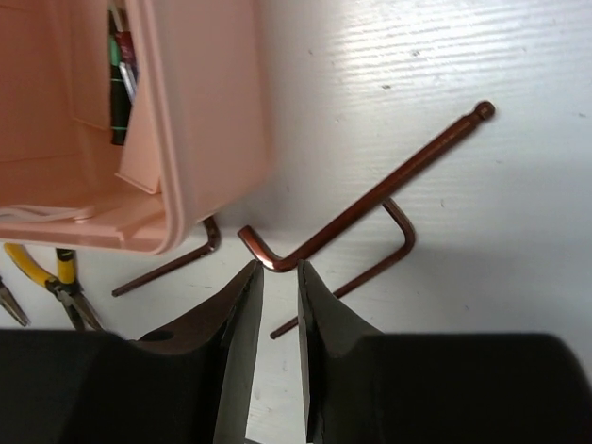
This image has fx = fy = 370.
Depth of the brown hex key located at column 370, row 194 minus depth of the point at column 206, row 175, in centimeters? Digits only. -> 4.9
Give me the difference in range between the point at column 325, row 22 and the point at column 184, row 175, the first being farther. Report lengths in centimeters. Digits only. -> 5.7
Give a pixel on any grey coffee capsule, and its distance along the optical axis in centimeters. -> not in this picture
